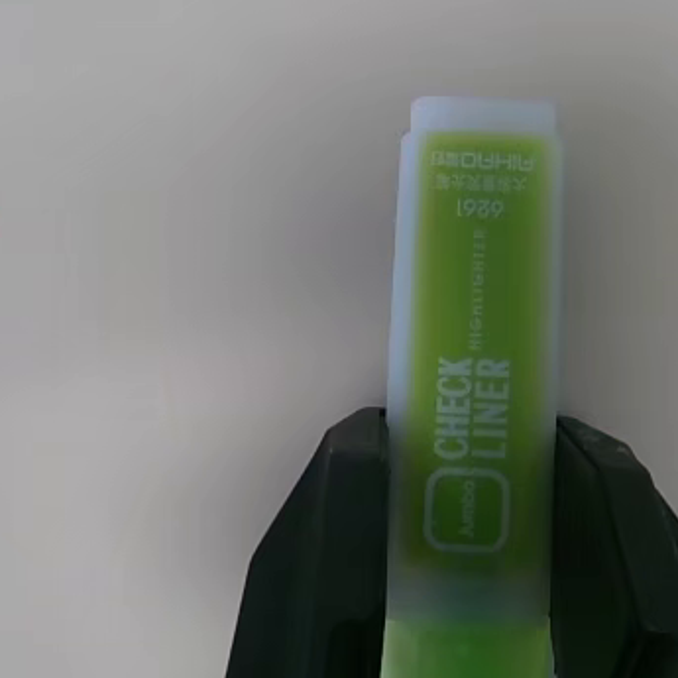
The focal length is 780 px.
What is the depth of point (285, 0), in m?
0.131
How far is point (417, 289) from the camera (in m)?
0.107
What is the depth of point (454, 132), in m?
0.108
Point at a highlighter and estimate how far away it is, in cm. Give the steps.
Pixel: (474, 335)
Edges: (388, 419), (553, 423)
Span in the image = √((553 - 388)² + (423 - 419)²) = 165 px
Actual span ≈ 2.2 cm
Distance = focal length × actual span / span in the image = 780 × 2.2 / 165 = 10.4 cm
